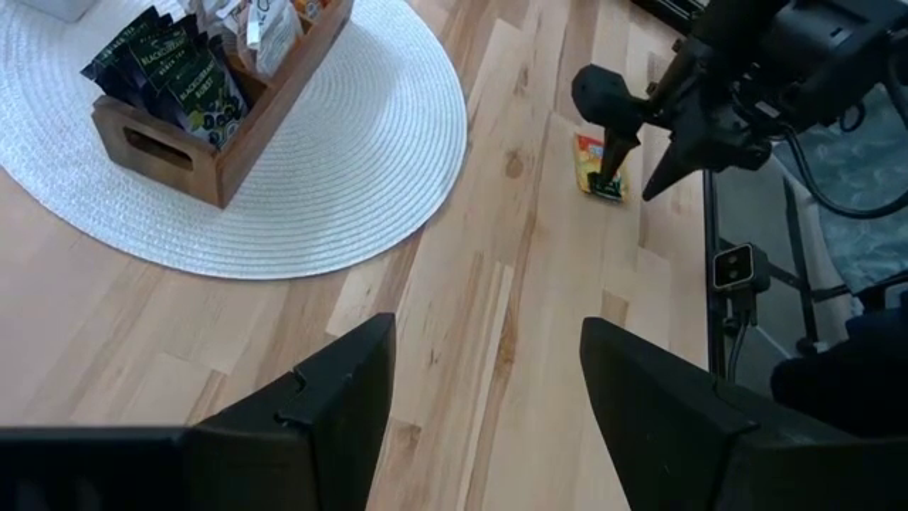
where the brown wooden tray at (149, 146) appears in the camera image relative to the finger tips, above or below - above
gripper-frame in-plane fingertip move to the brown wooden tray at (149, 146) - left 204 mm and up 24 mm
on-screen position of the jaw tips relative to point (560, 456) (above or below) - above
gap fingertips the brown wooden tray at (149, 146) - 284 mm
